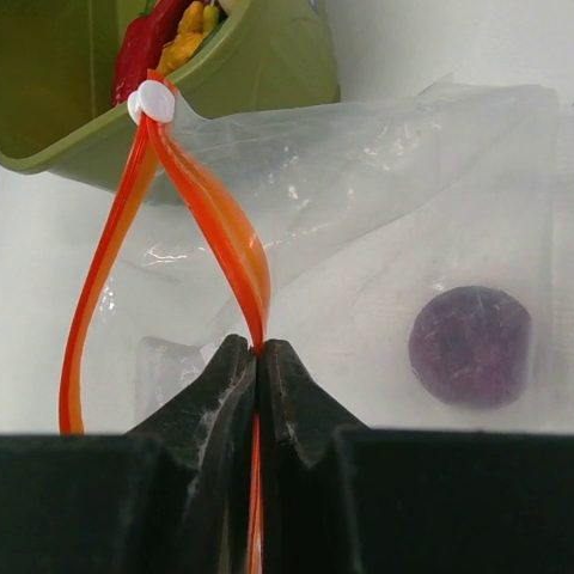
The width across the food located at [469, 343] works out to 7.5 centimetres.
